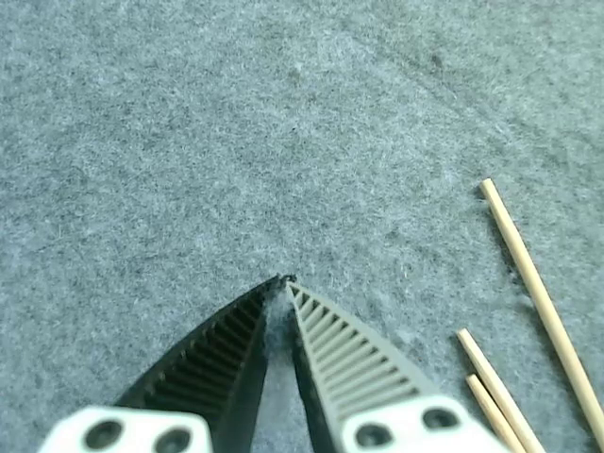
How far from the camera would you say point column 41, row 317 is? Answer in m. It's roughly 0.174 m from the lens.
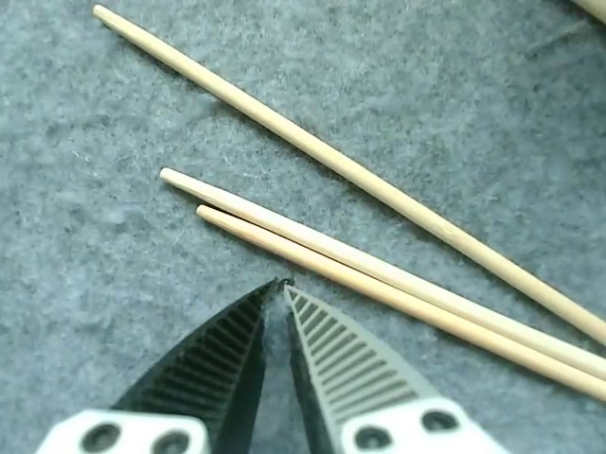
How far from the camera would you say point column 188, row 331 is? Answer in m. It's roughly 0.136 m from the lens.
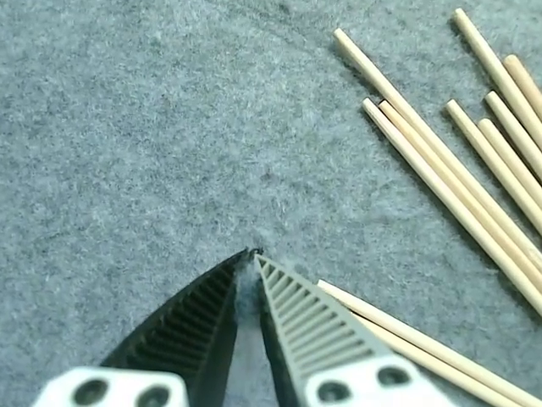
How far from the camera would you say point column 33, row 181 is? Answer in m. It's roughly 0.176 m from the lens.
